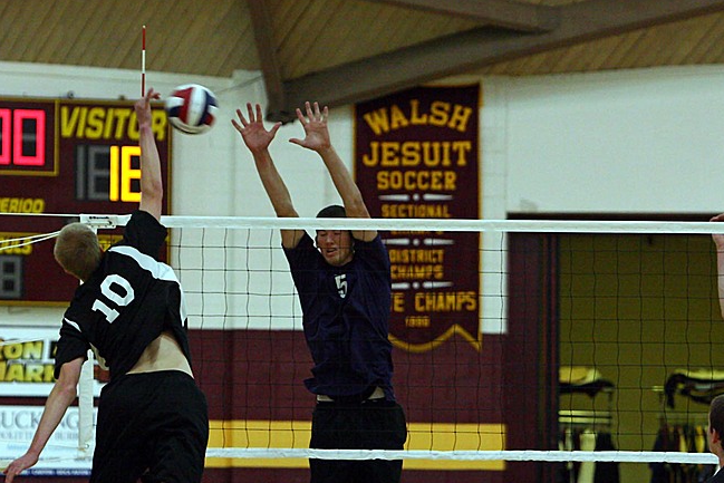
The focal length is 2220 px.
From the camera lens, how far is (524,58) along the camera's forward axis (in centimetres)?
2296

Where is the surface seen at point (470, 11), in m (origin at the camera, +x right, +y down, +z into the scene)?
(1.03, -2.20, 21.21)

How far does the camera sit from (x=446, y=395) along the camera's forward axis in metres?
23.0

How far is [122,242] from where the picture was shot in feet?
35.5

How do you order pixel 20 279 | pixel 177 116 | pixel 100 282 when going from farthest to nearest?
pixel 20 279 > pixel 177 116 > pixel 100 282

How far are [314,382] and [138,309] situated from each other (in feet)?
6.88

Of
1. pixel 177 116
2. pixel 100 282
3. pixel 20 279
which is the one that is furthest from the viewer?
pixel 20 279

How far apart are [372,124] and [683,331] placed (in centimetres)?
679

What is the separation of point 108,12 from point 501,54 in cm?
400

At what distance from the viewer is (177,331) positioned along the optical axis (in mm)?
10556

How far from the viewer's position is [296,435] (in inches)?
884

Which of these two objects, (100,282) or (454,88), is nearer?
(100,282)

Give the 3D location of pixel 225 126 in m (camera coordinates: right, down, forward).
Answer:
(-1.42, -1.20, 23.07)

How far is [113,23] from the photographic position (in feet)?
73.8

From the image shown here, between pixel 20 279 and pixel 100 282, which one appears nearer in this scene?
pixel 100 282

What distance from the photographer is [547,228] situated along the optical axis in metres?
13.2

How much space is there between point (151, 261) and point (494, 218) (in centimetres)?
1258

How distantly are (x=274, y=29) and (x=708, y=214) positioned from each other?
483 centimetres

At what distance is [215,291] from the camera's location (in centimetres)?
2319

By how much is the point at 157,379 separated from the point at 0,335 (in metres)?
12.1

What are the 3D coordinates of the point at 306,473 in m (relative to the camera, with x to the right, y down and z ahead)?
(-0.58, 2.39, 22.90)

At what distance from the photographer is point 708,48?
884 inches

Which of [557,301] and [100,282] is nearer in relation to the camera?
[100,282]
